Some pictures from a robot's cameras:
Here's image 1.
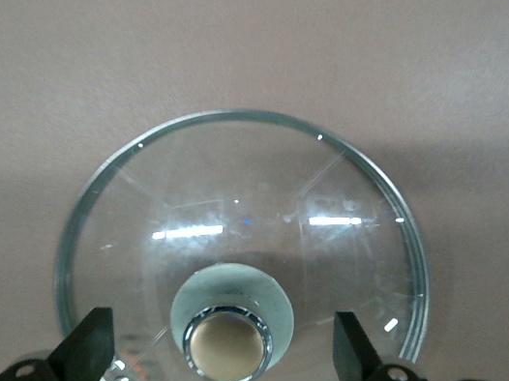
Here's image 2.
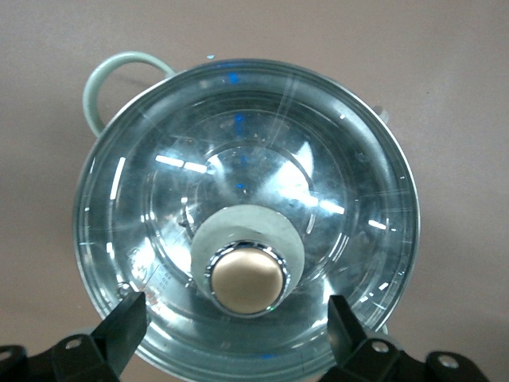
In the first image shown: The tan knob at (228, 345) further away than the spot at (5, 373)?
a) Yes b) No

a

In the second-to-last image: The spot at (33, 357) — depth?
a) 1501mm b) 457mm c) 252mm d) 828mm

c

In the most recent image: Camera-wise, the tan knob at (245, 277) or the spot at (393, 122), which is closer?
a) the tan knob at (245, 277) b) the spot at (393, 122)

a

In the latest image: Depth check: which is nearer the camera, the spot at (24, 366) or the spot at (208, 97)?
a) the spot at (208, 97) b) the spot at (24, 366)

b

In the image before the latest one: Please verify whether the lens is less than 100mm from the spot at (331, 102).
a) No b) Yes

a

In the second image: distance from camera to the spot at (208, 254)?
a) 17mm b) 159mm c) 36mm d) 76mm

b

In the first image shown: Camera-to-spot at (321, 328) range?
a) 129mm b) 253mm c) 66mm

b

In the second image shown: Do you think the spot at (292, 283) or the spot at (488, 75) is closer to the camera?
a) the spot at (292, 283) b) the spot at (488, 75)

a

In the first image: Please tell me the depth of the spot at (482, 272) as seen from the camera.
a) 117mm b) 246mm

b

